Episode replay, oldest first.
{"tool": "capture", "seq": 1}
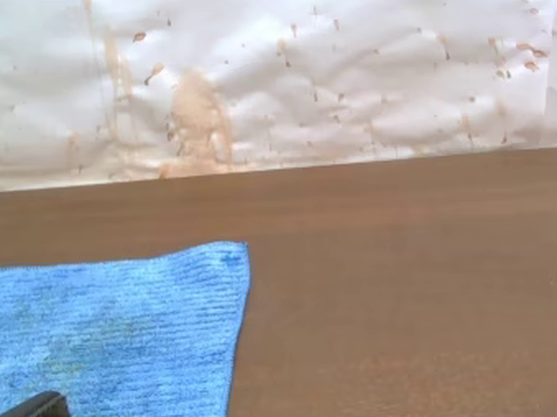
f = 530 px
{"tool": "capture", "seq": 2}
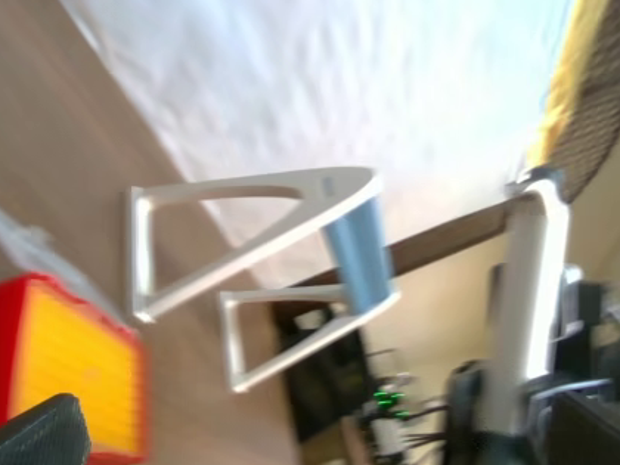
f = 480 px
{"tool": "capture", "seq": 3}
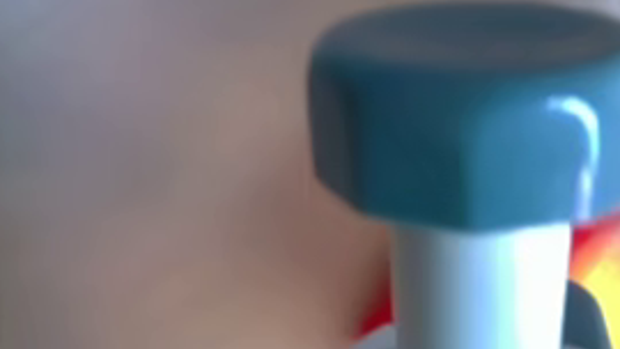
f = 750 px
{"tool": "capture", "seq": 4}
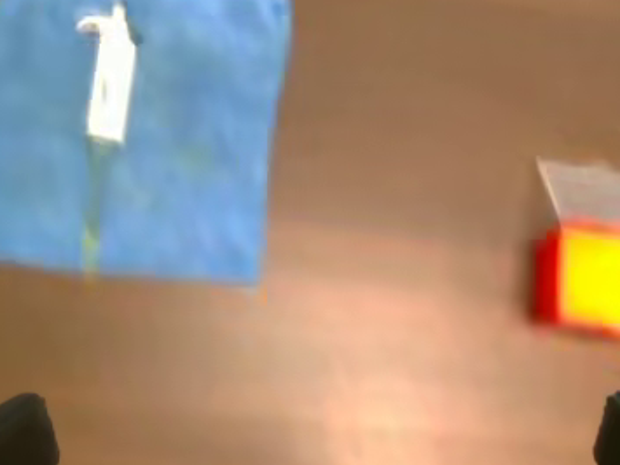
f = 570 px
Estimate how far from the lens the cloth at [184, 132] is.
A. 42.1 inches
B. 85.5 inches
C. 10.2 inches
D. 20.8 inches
D. 20.8 inches
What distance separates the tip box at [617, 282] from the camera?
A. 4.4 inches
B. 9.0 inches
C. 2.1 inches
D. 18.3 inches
D. 18.3 inches
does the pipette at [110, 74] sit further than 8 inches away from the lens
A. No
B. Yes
B. Yes
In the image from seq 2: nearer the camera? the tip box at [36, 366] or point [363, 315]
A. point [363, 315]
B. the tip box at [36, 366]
B. the tip box at [36, 366]
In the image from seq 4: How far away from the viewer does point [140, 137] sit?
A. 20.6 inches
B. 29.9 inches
A. 20.6 inches
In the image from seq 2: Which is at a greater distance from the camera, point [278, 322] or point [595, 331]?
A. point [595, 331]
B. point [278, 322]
B. point [278, 322]
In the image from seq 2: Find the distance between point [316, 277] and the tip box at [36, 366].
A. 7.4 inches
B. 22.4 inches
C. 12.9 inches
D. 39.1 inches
D. 39.1 inches
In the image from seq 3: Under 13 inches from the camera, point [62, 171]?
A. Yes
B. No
A. Yes
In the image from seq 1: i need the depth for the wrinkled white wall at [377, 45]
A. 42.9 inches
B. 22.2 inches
B. 22.2 inches
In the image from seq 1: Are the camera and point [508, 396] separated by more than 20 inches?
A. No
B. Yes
A. No
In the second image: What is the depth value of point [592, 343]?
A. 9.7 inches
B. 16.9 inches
A. 9.7 inches
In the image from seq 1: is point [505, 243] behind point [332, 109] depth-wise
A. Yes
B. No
B. No
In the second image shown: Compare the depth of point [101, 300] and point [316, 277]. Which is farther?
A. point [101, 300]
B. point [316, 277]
B. point [316, 277]
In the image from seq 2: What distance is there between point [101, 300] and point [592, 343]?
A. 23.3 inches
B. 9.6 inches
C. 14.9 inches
C. 14.9 inches
